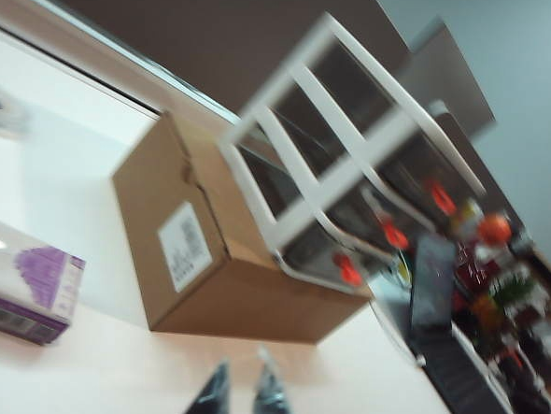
### Estimate depth: the napkins at <27, 289>.
A. 28 millimetres
B. 115 millimetres
C. 57 millimetres
D. 233 millimetres
D. 233 millimetres

### Which sits closer to the camera, the spot at <161, 167> or the spot at <78, 24>, in this frame?
A. the spot at <78, 24>
B. the spot at <161, 167>
B. the spot at <161, 167>

### Is the spot at <334, 72> nearer to the point the photo was taken from than the spot at <374, 10>?
A. No
B. Yes
B. Yes

